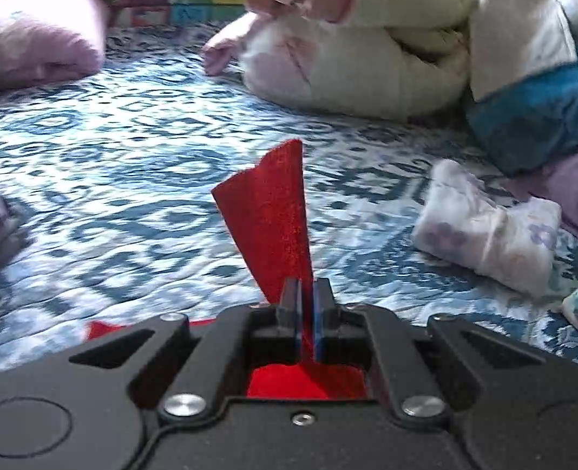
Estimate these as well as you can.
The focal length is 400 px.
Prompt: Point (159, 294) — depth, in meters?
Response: 0.431

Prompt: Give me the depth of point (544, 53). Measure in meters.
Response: 0.713

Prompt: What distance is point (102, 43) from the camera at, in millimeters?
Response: 1133

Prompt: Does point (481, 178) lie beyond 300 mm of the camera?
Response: Yes.

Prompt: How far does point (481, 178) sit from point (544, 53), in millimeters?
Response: 356

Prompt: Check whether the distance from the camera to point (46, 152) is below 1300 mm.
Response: Yes.

